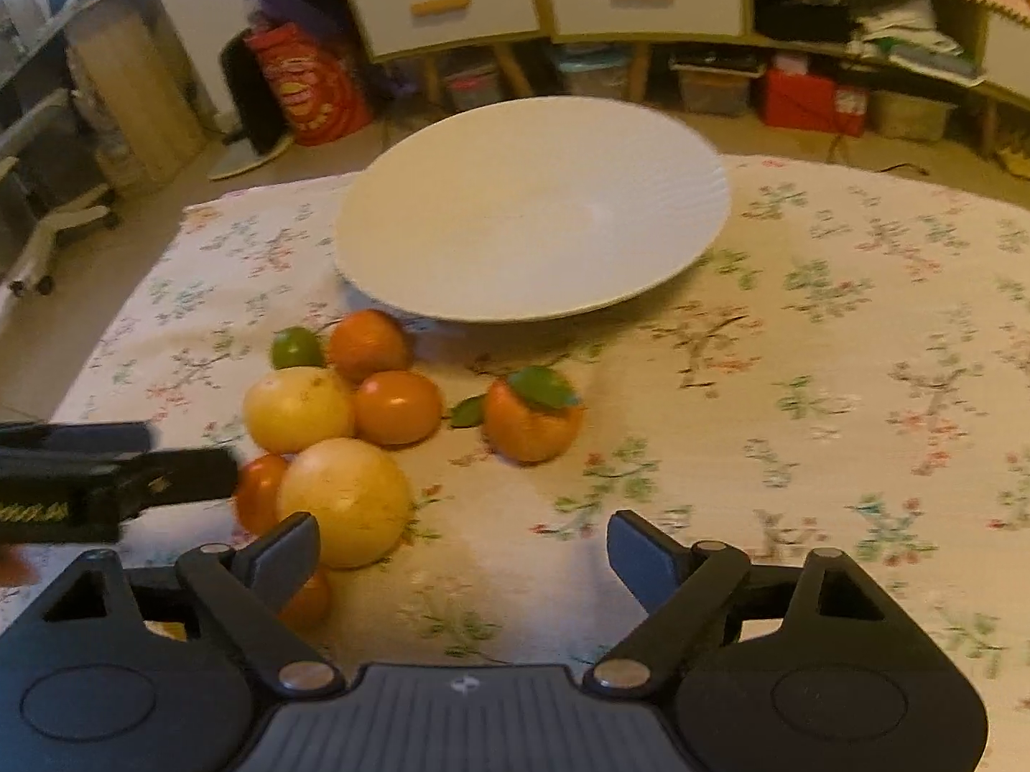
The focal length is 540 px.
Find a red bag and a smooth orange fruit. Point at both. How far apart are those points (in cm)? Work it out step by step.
Red bag: pixel (314, 84), depth: about 111.0 cm
Smooth orange fruit: pixel (397, 404), depth: about 22.0 cm
Gap in the image plane: about 83.3 cm
Depth gap = 111.0 - 22.0 = 89.0 cm
Straight-line distance = sqrt(gap in the image plane^2 + depth gap^2) = sqrt(83.3^2 + 89.0^2) = 121.9 cm
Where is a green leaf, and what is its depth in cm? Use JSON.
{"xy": [469, 414], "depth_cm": 23.5}
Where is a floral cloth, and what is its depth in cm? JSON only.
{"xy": [836, 378], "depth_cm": 19.1}
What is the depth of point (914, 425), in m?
0.166
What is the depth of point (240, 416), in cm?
27.1
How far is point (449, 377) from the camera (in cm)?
24.9
